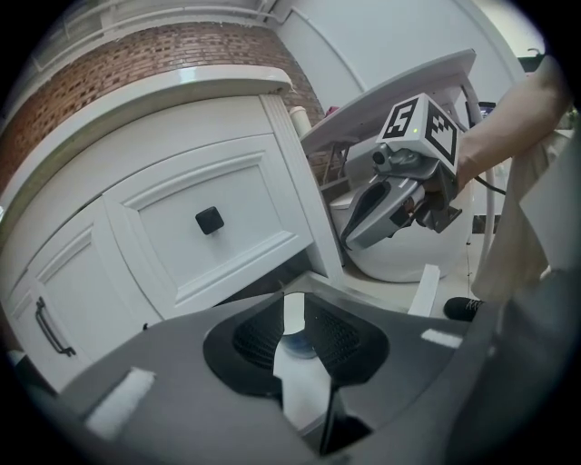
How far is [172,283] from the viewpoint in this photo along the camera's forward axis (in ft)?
0.54

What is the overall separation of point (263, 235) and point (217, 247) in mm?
79

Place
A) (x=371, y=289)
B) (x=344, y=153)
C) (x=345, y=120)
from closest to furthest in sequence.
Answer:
(x=345, y=120) < (x=371, y=289) < (x=344, y=153)

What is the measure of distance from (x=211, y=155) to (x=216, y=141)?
27 millimetres

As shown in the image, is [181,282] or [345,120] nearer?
[181,282]

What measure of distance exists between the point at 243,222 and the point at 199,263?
0.10 metres

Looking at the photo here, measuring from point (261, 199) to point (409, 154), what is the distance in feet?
0.71

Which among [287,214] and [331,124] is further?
[331,124]

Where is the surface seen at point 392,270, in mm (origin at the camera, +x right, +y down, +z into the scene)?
(454, 173, 528)

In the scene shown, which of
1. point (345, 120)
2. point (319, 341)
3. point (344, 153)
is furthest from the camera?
point (344, 153)

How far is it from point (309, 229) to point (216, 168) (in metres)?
0.20

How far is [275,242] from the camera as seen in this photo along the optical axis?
9.43 inches

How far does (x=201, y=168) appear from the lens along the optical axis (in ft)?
0.59

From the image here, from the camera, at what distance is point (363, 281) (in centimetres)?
65.3

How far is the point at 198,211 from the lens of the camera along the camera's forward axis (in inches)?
7.27

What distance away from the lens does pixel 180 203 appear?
0.560 feet

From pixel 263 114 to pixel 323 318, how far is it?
0.32 m

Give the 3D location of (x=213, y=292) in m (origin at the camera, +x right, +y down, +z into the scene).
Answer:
(-0.124, 0.097, 0.189)

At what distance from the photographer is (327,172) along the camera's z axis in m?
0.72

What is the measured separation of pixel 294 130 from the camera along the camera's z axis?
24.2 cm

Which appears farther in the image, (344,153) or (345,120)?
(344,153)

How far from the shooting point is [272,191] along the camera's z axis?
0.23 m

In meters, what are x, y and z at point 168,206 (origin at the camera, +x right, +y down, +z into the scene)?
(-0.185, -0.038, 0.162)
